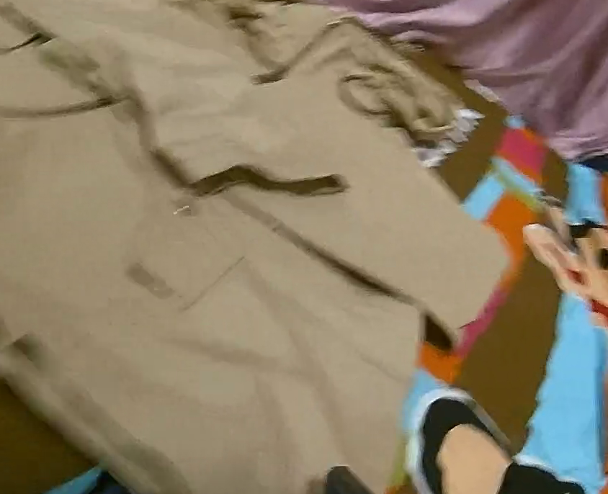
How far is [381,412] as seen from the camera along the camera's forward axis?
0.246 metres

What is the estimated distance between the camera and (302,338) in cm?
26.0

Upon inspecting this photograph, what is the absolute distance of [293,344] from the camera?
0.831 ft

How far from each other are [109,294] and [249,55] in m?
0.423

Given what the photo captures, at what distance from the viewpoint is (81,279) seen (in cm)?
22.2

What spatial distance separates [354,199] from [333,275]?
0.122 meters

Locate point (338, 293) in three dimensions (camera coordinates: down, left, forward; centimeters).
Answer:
(2.7, -2.0, 31.3)

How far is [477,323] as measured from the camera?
1.342ft

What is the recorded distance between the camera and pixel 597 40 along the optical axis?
3.588 ft

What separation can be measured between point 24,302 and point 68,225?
0.209ft

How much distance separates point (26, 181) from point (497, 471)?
1.016 feet

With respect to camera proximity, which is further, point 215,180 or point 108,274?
point 215,180

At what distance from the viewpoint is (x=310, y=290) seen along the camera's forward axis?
0.304m

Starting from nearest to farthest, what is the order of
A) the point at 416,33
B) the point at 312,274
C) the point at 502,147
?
the point at 312,274 < the point at 502,147 < the point at 416,33

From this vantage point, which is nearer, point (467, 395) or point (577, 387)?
point (467, 395)

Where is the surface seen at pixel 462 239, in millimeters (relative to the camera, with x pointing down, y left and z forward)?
(-10, -143, 477)

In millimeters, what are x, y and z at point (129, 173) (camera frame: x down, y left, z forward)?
(-47, 104, 315)

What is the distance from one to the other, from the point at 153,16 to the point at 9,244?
1.371 ft

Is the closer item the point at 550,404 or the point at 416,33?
the point at 550,404

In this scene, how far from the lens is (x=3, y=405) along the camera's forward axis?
158mm

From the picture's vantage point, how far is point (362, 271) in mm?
345

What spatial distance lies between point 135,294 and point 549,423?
30.8 cm

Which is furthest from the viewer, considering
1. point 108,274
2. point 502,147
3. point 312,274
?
point 502,147
